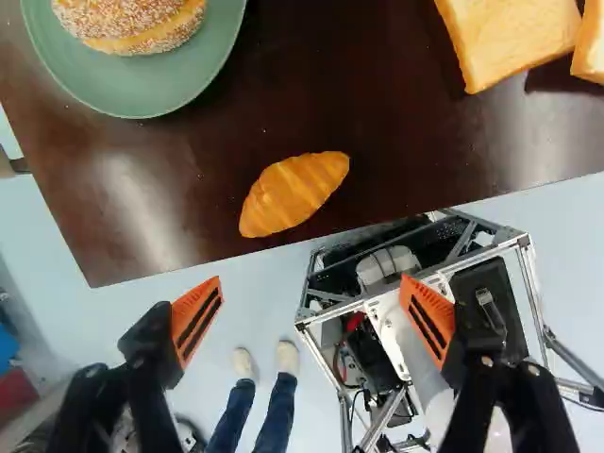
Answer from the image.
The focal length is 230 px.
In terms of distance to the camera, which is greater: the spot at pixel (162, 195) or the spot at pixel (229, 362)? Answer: the spot at pixel (229, 362)
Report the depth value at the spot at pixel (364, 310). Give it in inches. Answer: 20.8 inches
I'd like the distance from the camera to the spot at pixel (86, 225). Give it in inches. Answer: 11.7 inches
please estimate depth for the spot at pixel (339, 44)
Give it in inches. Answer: 8.7 inches
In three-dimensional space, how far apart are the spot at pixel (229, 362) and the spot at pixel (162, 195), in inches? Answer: 53.6 inches
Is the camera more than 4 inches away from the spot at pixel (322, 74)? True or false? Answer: true
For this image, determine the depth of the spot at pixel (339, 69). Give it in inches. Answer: 8.9 inches
